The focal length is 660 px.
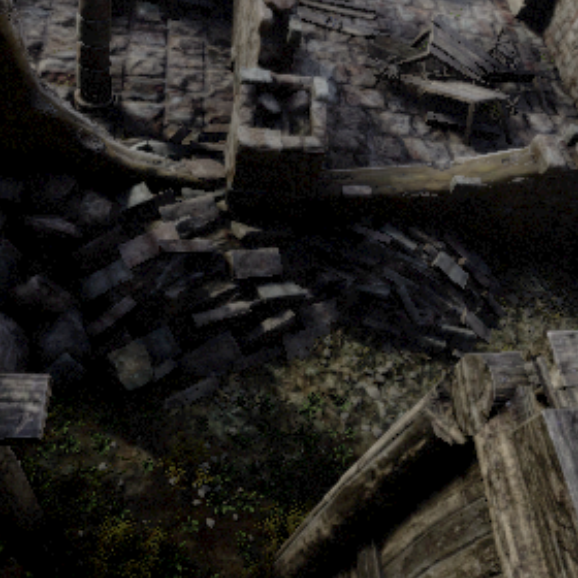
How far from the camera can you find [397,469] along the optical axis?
5.27 metres

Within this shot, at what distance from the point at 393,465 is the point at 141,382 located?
198 inches

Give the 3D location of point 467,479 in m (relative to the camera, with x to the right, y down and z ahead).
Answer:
(1.30, 1.35, 4.73)

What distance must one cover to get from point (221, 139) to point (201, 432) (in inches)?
252

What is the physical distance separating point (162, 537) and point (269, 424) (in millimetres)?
2072

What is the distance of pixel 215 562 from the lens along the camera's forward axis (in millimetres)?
8498

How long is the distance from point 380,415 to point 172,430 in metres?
3.11

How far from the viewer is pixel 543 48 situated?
18.8 meters

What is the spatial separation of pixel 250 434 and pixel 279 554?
74.0 inches

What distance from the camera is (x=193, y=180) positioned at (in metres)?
11.3

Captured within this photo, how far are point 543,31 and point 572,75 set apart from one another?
253 centimetres

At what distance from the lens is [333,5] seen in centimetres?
1753

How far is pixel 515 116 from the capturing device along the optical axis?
16381mm

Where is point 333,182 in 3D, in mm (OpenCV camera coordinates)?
(878, -1983, 12028)

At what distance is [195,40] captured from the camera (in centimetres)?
1540

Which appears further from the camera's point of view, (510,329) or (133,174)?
(510,329)

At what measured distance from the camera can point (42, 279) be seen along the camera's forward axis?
956 cm

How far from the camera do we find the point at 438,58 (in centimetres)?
1580

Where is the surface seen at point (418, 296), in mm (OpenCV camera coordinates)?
(2344, 105, 11554)
